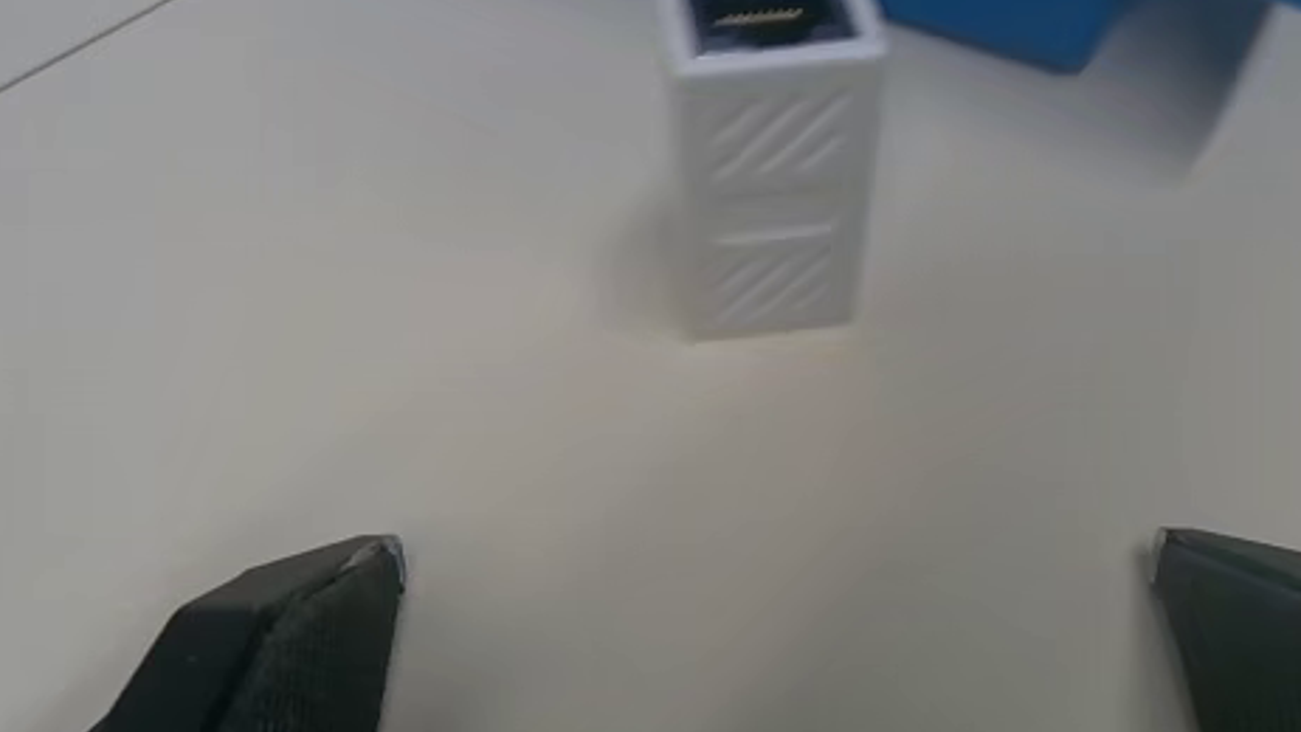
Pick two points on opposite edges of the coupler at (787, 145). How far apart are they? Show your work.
Physical size ≈ 2.0 cm
Endpoints: (676, 154), (878, 138)
Size in the image = √((878 − 676)² + (154 − 138)²) = 203 px
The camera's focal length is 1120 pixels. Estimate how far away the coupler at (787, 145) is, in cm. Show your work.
Depth = focal length × physical size / size in the image = 1120 × 2.0 / 203 = 11.0 cm
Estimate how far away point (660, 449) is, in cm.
11.7
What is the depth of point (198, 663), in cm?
6.9
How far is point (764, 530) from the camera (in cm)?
10.9
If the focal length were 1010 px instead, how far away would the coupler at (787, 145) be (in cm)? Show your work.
Depth = focal length × physical size / size in the image = 1010 × 2.0 / 203 = 10.0 cm
